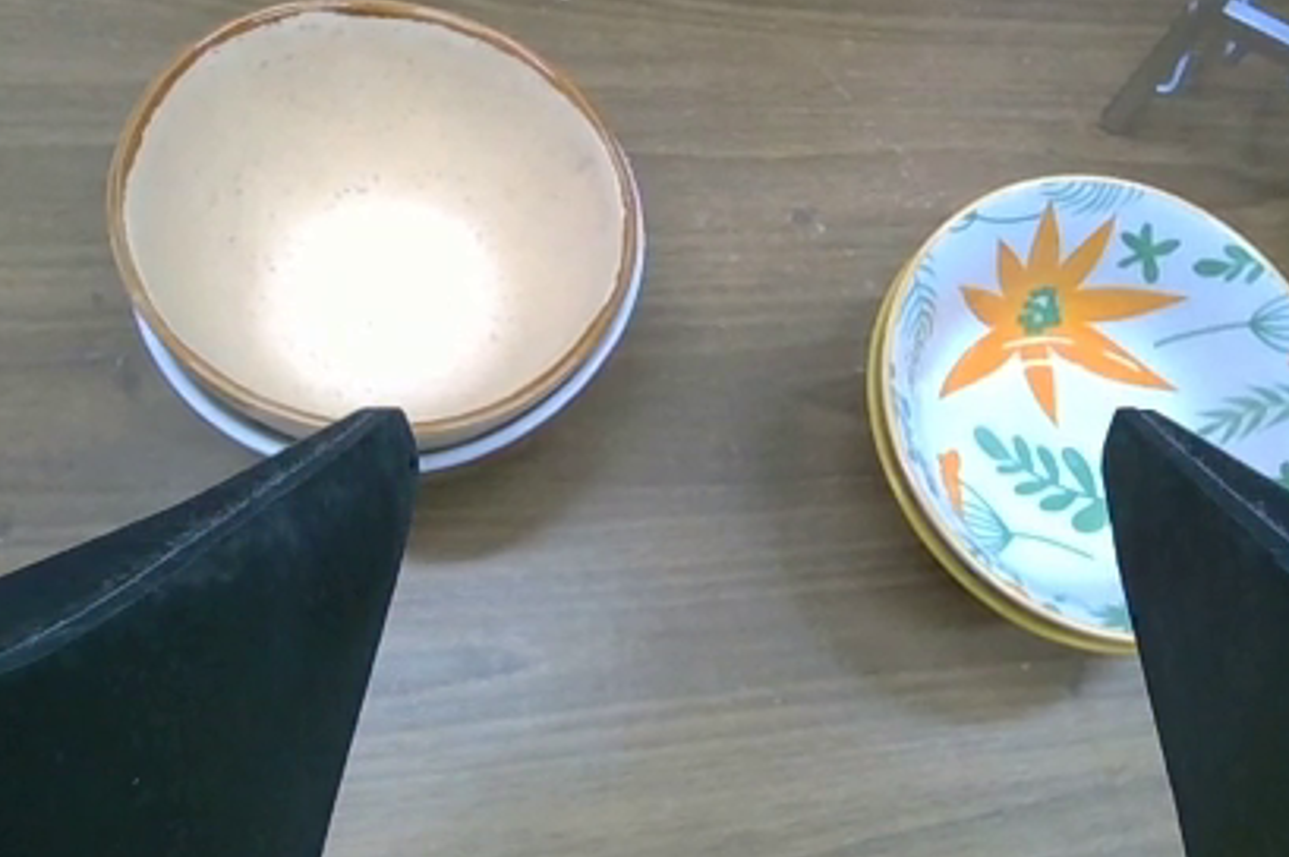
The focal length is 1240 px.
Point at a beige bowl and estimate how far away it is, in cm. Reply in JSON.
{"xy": [370, 206], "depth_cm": 32.2}
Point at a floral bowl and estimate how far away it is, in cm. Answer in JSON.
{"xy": [1069, 300], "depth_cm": 34.9}
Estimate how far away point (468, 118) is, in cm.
31.5
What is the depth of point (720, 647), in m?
0.324
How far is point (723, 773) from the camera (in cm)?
31.2
